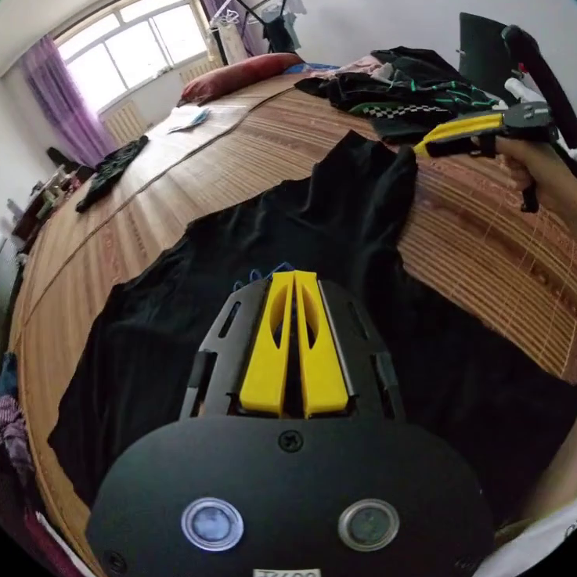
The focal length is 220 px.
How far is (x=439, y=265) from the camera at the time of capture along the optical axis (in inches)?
11.18

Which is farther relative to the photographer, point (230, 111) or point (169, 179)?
point (230, 111)

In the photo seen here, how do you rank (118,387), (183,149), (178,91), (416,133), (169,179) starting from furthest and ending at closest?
(178,91)
(183,149)
(169,179)
(416,133)
(118,387)

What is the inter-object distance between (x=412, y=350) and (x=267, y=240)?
0.935 ft

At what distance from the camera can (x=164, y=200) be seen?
52.5 cm

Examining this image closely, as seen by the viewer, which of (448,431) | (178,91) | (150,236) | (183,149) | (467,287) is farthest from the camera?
(178,91)

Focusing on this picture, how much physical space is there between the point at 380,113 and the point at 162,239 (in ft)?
2.096

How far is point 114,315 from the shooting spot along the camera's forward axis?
1.209ft

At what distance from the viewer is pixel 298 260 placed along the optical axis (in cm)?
34.6

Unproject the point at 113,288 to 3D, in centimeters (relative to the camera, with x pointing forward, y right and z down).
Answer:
(39.3, -38.4, 0.6)

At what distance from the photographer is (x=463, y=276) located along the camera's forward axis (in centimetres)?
26.5

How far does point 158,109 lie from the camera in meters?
2.767

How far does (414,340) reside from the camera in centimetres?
24.8

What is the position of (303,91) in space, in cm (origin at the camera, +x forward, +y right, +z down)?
(63.2, 5.7, -74.8)

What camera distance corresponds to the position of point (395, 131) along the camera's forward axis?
38.4cm

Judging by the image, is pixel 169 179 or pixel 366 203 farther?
pixel 169 179

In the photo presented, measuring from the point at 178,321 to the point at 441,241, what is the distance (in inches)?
17.49

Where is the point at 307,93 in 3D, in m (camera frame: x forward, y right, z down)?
(0.622, 0.071, -0.722)

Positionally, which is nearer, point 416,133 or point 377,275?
point 377,275

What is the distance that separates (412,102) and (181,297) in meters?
0.726

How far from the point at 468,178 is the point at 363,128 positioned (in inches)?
11.24

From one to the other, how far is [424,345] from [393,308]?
0.209ft

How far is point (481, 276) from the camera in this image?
10.07 inches
